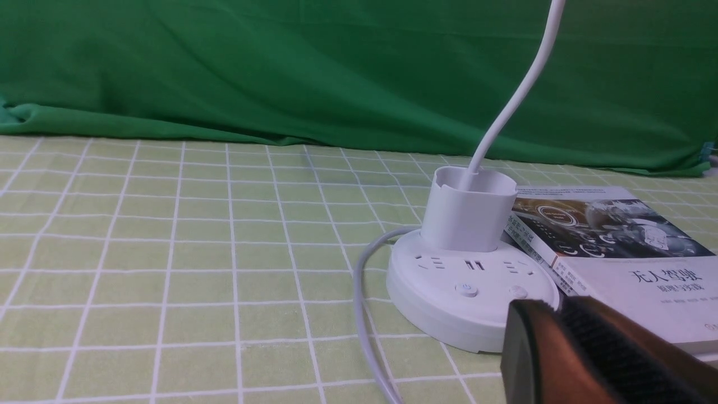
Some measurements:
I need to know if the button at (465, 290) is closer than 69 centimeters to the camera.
yes
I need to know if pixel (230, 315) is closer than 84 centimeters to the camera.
yes
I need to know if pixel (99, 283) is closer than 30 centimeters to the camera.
no
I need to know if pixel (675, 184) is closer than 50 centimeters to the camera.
no
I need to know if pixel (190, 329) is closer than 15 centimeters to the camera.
no
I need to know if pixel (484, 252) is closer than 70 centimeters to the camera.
yes
